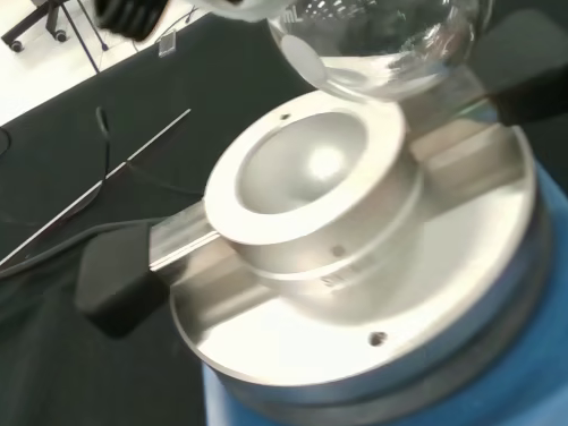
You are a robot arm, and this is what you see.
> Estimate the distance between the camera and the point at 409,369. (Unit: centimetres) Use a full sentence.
Seen from the camera, the point at 409,369 lies at a depth of 20.5 cm.
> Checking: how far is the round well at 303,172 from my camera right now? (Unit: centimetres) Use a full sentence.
The round well at 303,172 lies at roughly 24.4 cm from the camera.
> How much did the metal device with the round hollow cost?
The photo doesn't show what it cost, so I can't tell.
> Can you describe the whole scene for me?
A shiny metal piece with a round hollow and black-ended arms sits on a blue base, and a rounded clear glass vessel hovers at the top of the view. Behind it is a black covering with a thin pale rod and some dark cables lying on it. In the top left corner, a pale floor and the wheeled legs of a chair can be seen.
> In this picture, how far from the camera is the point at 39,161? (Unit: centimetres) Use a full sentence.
The z-distance from the camera to the point at 39,161 is 63.8 cm.
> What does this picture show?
It shows a close-up of a silver metal device with a round hollow on top and a blue base, with a clear glass vessel just above it.
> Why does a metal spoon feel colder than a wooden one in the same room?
Metal conducts heat away from your hand faster than wood does.
